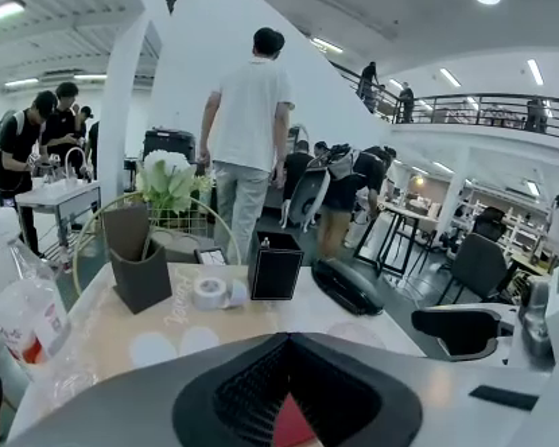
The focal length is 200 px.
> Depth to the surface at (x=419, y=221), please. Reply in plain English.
Approximately 2.11 m.
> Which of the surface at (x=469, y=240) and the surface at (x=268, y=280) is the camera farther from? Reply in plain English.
Looks like the surface at (x=469, y=240).
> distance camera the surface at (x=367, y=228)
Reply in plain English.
Close to 2.26 m.
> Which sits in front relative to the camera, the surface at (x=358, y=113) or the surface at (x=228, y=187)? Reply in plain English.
The surface at (x=228, y=187).
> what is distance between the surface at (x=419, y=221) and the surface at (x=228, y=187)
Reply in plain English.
roughly 2.17 m
